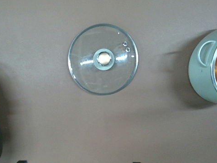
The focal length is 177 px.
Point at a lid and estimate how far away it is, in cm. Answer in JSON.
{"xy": [84, 71], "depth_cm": 62.1}
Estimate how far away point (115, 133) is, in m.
0.659
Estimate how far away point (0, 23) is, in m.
0.595
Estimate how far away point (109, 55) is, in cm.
57.0
